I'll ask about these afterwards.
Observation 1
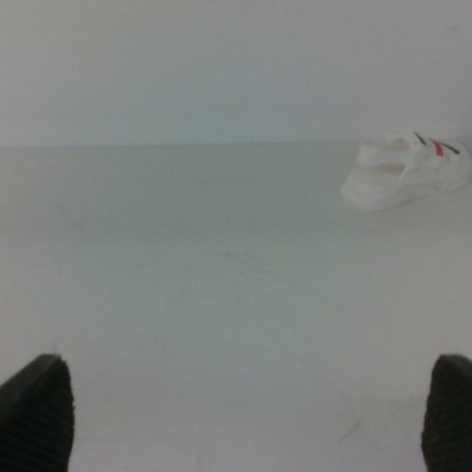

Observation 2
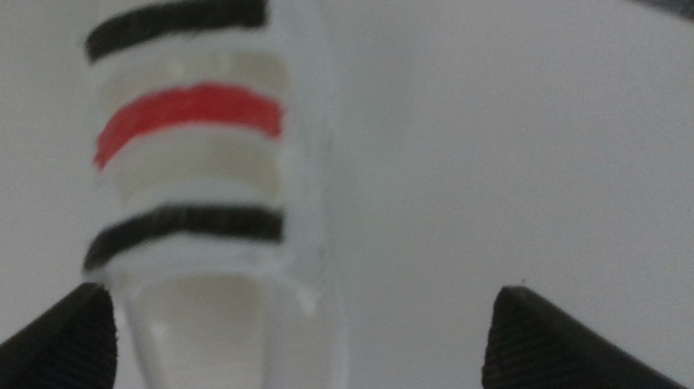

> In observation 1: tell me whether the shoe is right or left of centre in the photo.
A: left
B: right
B
